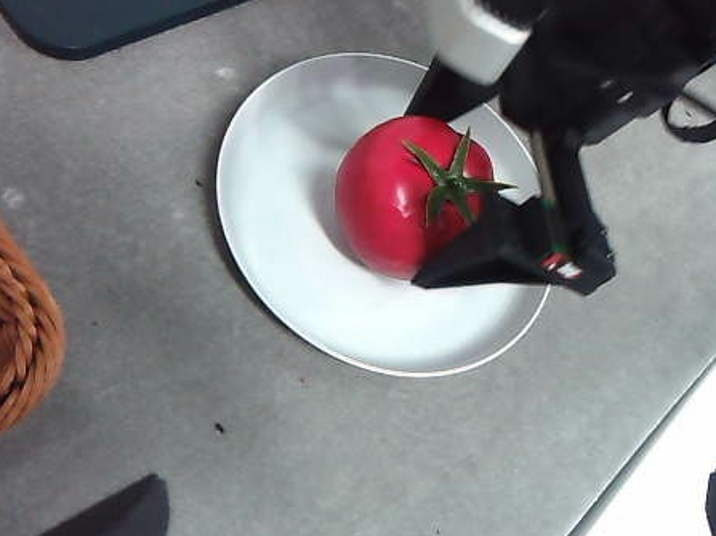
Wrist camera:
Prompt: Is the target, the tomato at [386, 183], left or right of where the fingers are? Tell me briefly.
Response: Relative to the gripper, the tomato at [386, 183] is on the left.

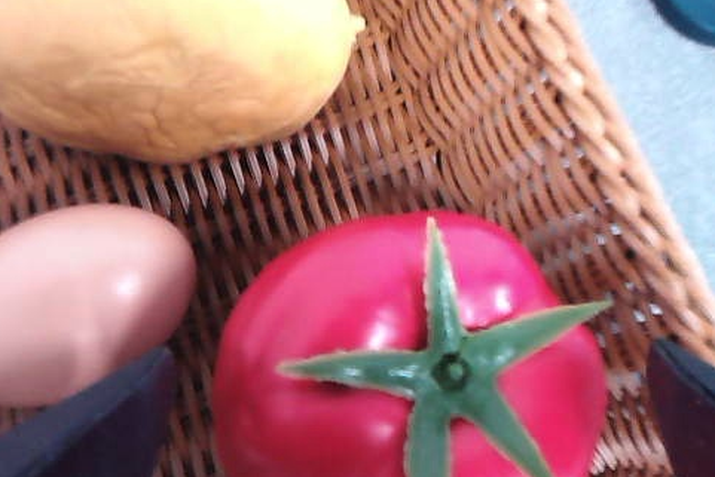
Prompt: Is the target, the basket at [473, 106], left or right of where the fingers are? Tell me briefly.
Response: Relative to the gripper, the basket at [473, 106] is on the right.

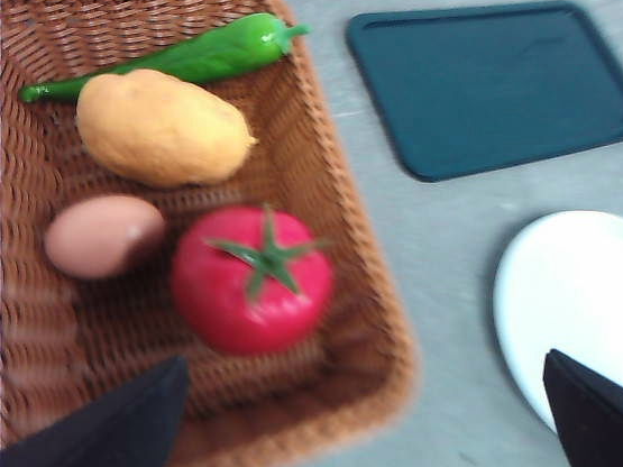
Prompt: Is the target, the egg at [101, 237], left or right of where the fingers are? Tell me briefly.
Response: Relative to the gripper, the egg at [101, 237] is on the left.

